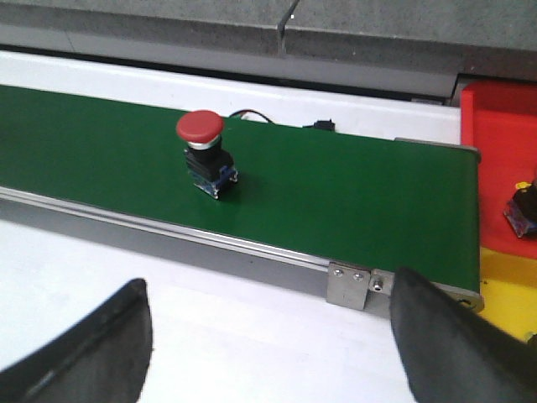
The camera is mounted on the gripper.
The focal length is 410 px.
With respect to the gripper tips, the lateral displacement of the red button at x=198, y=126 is 57mm to the left.
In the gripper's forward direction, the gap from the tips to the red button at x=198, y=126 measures 218mm.
